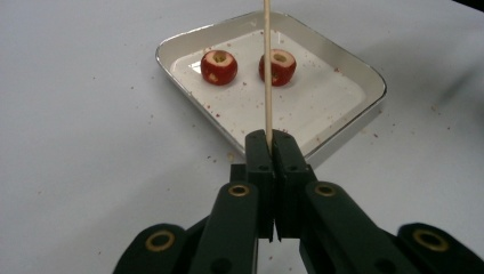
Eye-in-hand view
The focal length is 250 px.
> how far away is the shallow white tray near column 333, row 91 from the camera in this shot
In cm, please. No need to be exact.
21cm
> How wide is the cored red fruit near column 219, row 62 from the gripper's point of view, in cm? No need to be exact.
3cm
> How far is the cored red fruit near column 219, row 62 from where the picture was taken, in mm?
201mm
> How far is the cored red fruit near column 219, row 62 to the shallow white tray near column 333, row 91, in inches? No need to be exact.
4in
